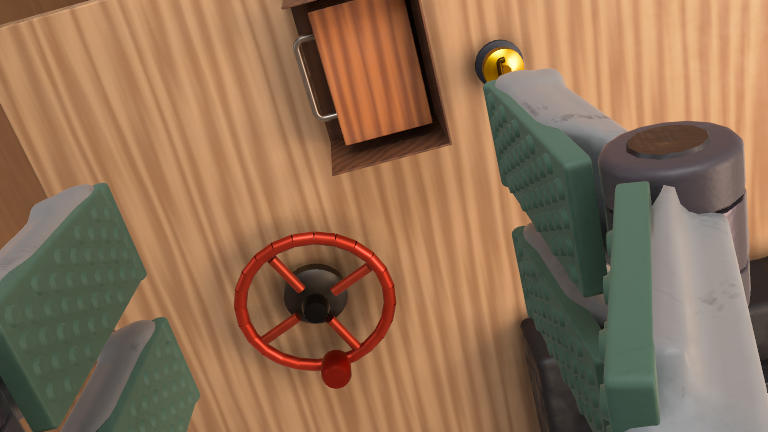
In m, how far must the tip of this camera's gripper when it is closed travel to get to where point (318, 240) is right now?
0.92

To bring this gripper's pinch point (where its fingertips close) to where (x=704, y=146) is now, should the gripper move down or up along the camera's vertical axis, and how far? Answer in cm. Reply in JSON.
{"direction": "up", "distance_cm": 2.0}

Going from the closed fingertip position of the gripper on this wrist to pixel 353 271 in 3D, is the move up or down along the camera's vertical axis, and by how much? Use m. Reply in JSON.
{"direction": "down", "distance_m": 0.072}

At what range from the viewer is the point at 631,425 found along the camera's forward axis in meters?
0.05

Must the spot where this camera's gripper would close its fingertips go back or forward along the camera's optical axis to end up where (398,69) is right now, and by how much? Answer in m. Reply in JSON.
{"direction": "forward", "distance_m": 0.790}

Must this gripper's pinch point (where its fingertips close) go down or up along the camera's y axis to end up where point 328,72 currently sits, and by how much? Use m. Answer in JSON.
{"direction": "up", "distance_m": 0.195}

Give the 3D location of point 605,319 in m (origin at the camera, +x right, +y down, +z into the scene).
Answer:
(0.033, 0.016, 0.108)

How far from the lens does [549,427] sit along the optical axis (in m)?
1.16

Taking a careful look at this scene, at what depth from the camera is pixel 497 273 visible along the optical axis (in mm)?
1164

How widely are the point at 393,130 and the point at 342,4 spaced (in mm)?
175

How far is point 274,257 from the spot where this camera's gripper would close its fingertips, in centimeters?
94.8

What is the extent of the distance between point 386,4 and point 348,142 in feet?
0.61

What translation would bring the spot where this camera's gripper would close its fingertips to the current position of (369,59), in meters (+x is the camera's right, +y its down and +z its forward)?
(-0.009, -0.211, 0.781)

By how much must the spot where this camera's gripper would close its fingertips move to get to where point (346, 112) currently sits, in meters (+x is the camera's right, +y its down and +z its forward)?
(-0.039, -0.147, 0.808)

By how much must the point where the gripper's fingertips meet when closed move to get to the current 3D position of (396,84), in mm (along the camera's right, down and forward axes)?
(26, -182, 798)

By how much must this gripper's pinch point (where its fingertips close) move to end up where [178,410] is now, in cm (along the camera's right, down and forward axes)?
(-3.0, 2.5, 1.0)

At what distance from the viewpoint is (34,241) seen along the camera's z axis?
0.358ft

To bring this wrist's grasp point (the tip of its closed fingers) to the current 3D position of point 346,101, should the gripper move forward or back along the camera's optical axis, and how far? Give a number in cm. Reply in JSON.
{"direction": "forward", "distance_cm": 80.2}

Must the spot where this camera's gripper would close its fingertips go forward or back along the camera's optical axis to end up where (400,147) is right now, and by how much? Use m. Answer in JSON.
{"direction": "forward", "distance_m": 0.824}

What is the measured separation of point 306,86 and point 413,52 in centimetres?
14.8
